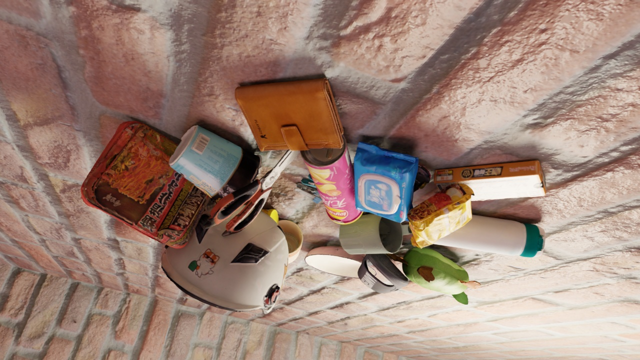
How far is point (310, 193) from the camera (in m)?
0.86
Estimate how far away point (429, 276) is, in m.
1.01
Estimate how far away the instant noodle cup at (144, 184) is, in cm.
76.8
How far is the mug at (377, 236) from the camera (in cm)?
94.2
